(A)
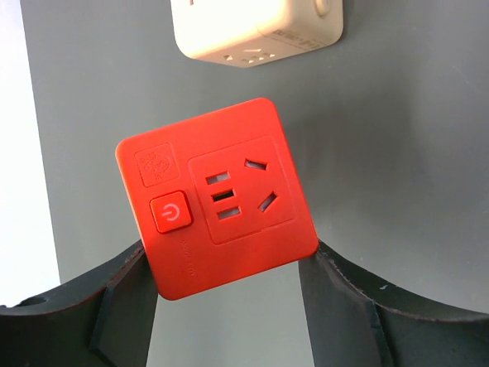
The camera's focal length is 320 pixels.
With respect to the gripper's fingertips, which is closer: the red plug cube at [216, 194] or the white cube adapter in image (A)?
the red plug cube
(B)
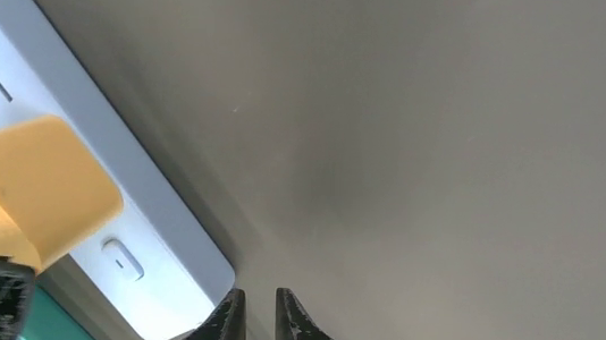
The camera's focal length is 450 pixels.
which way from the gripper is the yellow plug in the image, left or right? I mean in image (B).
left
